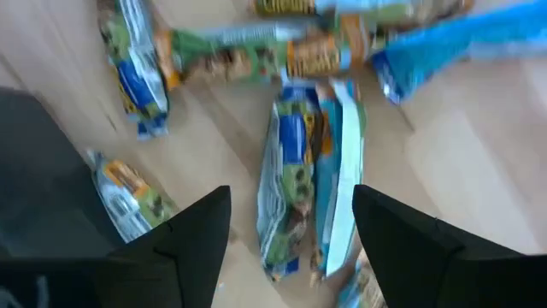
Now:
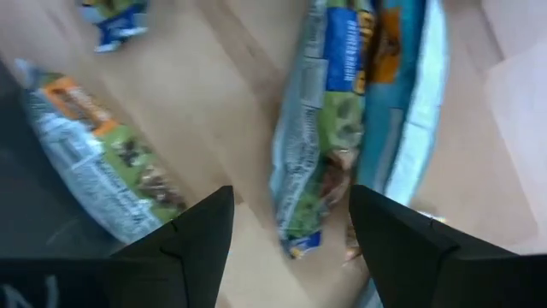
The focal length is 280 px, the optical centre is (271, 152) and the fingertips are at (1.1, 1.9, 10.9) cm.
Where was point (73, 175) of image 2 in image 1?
[121, 225]
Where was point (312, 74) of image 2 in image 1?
[277, 152]
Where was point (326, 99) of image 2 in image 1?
[286, 169]
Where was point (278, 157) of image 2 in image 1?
[260, 207]
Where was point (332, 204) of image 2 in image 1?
[297, 240]
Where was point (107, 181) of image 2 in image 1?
[142, 228]
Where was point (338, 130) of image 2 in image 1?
[296, 189]
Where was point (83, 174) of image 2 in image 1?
[127, 224]
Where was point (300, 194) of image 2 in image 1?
[274, 232]
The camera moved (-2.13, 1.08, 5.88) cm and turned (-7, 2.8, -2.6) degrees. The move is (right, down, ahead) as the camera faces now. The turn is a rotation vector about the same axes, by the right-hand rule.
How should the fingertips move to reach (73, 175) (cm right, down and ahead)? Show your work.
Match in image 1: (121, 225)
Lens distortion: small
Corrected for the turn = (121, 225) rotated by (7, -2.8, 2.6) degrees = (104, 184)
Disparity in x = 104 - 73 = 31 px
Pixels from centre = 104 - 271 = -167 px
Depth = (focal length · move right - pixels from centre · move ahead) / disparity = (280 · (-2.13) - (-167) · 5.88) / 31 = (-596.4 - (-981.96)) / 31 = 385.56 / 31 = 12.4 cm
Right of the camera ≈ -8.9 cm
Down from the camera ≈ 1.1 cm
Offset = (right, down, depth) - fingertips = (-8.9, 1.1, 12.4) - (1.1, 1.9, 10.9) = (-10.0, -0.8, 1.5) cm
Would the fingertips close on that exact spot? no
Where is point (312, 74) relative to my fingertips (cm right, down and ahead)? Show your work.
Match in image 1: (277, 152)
Lens distortion: small
Corrected for the turn = (277, 152) rotated by (7, -2.8, 2.6) degrees = (264, 118)
Disparity in x = 264 - 312 = -48 px
Pixels from centre = 264 - 271 = -7 px
Depth = (focal length · move right - pixels from centre · move ahead) / disparity = (280 · (-2.13) - (-7) · 5.88) / (-48) = (-596.4 - (-41.16)) / (-48) = -555.24 / (-48) = 11.6 cm
Right of the camera = (x - centre x) · depth / focal length = (312 - 271) · 11.6 / 280 = 1.7 cm
Down from the camera = (y - centre y) · depth / focal length = (74 - 152) · 11.6 / 280 = -3.2 cm
Offset = (right, down, depth) - fingertips = (1.7, -3.2, 11.6) - (1.1, 1.9, 10.9) = (0.6, -5.1, 0.7) cm
Would the fingertips close on that exact spot? no
